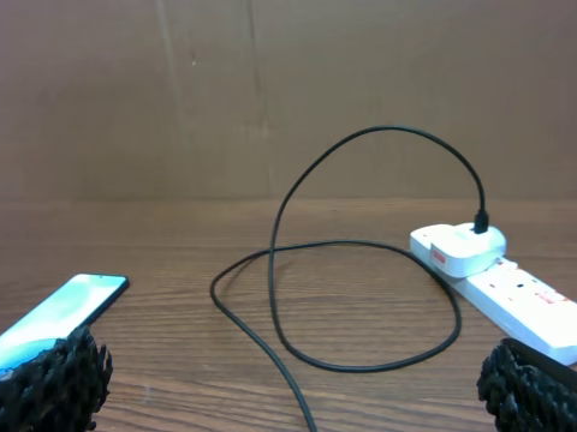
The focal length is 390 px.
[INFO] depth reading for the plug seen at <460, 245> (m): 0.374
[INFO] camera-to-brown wall seen at <283, 83> distance (m): 0.581
[INFO] the socket seen at <530, 299> depth (m): 0.335
